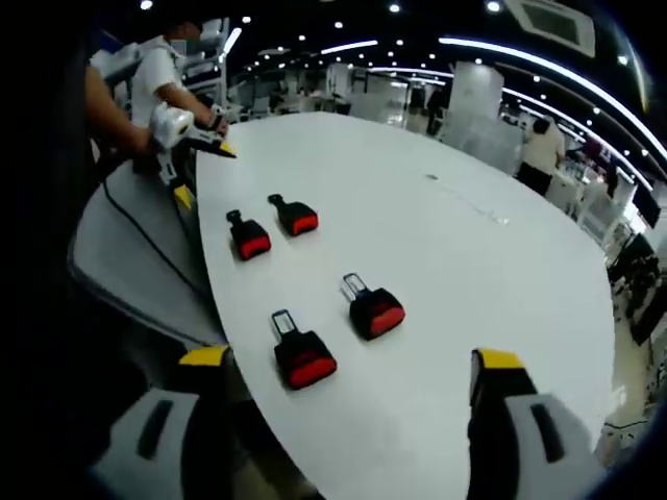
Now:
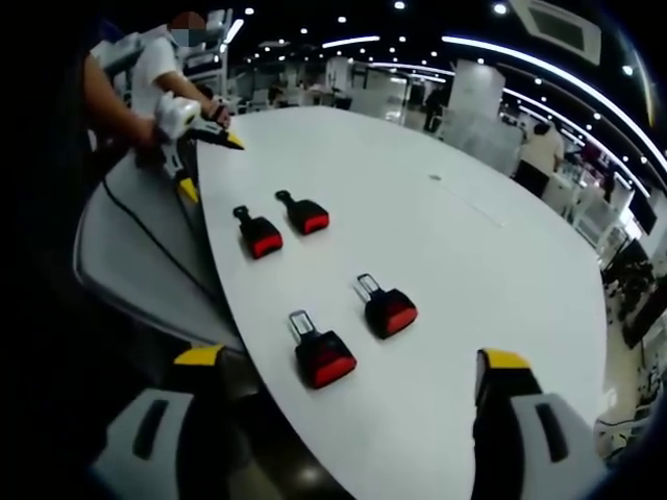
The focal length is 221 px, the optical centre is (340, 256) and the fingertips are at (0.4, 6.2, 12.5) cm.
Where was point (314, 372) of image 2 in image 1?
[291, 372]
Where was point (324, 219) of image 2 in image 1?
[313, 220]
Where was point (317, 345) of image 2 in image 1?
[296, 345]
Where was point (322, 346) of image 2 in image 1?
[302, 346]
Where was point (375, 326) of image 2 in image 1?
[360, 327]
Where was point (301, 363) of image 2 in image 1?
[280, 363]
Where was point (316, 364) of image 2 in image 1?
[294, 364]
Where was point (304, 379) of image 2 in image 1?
[283, 380]
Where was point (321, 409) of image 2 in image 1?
[301, 411]
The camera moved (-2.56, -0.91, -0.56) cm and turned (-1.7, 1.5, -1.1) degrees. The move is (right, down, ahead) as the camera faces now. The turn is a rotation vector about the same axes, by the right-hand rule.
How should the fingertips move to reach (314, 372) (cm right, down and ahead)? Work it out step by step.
Same point in image 1: (291, 372)
Lens distortion: too large to triangulate
Estimated depth ≈ 18.3 cm
Right of the camera ≈ -2.4 cm
Down from the camera ≈ 10.7 cm
From the fingertips = (right, down, depth) - fingertips = (-2.4, 10.7, 18.3) - (0.4, 6.2, 12.5) = (-2.8, 4.5, 5.8) cm
Between the fingers? no
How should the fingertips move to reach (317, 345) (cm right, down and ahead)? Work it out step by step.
Same point in image 1: (296, 345)
Lens distortion: small
Corrected for the turn = (296, 345) rotated by (1.7, -1.5, 1.1) degrees = (289, 337)
Parallax in x = 289 - 317 = -28 px
Pixels from centre = 289 - 340 = -51 px
Depth = (focal length · move right - pixels from centre · move ahead) / parallax = (221 · (-2.56) - (-51) · (-0.56)) / (-28) = (-565.76 - 28.56) / (-28) = -594.32 / (-28) = 21.2 cm
Right of the camera ≈ -2.4 cm
Down from the camera ≈ 9.1 cm
From the fingertips = (right, down, depth) - fingertips = (-2.4, 9.1, 21.2) - (0.4, 6.2, 12.5) = (-2.8, 2.9, 8.7) cm
Between the fingers? no
